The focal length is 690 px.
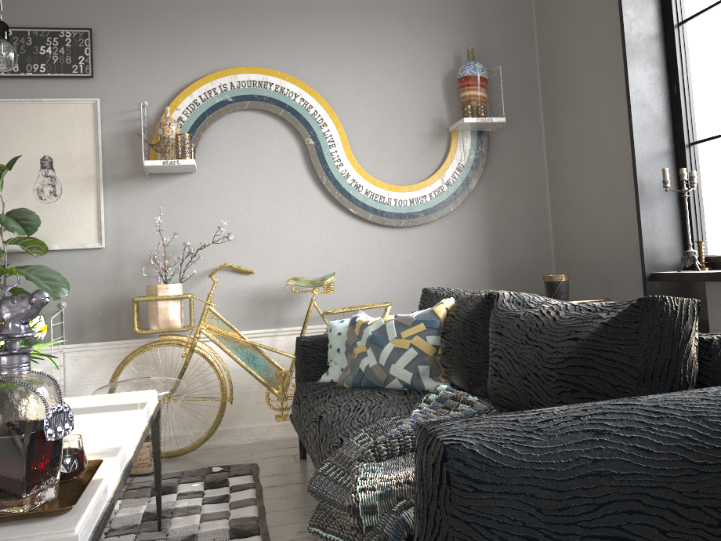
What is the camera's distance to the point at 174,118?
3763mm

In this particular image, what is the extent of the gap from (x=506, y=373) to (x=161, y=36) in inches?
110

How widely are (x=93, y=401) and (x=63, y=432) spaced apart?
3.73 ft

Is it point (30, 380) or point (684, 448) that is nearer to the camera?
point (30, 380)

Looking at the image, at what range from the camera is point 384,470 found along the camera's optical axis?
160cm

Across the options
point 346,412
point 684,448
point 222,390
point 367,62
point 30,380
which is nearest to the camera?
point 30,380

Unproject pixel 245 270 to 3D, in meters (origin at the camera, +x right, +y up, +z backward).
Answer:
(-0.57, 0.00, -3.49)

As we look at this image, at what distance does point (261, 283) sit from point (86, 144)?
3.91 ft

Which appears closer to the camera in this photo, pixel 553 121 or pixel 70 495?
pixel 70 495

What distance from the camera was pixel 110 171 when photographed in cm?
373

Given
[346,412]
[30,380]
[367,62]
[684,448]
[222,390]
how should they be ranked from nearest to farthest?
[30,380]
[684,448]
[346,412]
[222,390]
[367,62]

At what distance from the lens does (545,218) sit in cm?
423

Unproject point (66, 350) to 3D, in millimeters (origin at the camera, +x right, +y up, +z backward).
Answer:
(-1528, -414, -3669)

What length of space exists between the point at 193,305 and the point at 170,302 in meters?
0.15

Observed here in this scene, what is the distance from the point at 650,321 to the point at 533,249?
2.60 metres

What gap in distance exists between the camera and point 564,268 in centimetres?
411

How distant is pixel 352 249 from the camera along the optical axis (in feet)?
13.1

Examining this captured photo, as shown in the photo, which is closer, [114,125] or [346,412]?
[346,412]

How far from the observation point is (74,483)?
4.58 ft

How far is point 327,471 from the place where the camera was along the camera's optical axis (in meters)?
1.95

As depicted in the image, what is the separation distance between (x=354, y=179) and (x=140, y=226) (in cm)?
121

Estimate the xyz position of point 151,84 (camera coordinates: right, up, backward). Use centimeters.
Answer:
(-115, 103, -378)

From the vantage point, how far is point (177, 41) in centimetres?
381
